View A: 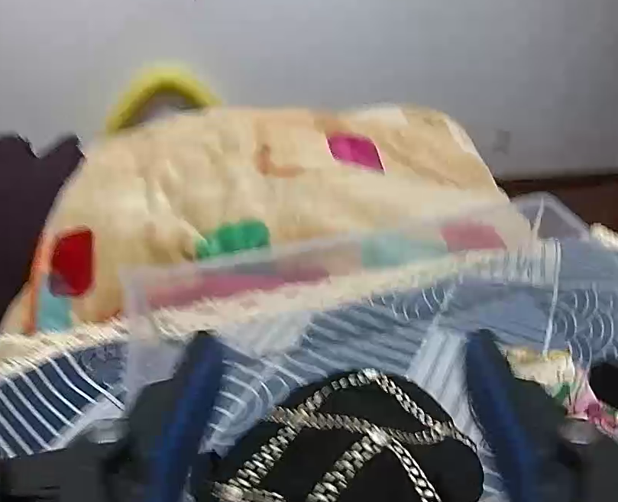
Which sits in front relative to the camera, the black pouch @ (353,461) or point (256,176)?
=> The black pouch @ (353,461)
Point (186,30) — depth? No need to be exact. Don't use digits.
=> One hundred twenty-seven centimetres
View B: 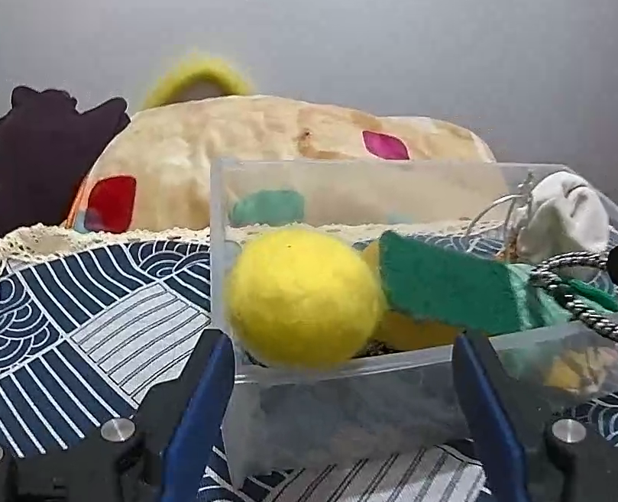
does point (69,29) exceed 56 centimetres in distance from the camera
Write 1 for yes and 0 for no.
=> 1
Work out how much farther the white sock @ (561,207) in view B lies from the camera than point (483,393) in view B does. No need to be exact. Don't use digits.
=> Fifteen centimetres
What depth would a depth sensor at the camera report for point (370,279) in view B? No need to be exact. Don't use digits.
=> Fourteen centimetres
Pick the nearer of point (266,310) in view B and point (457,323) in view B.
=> Point (266,310) in view B
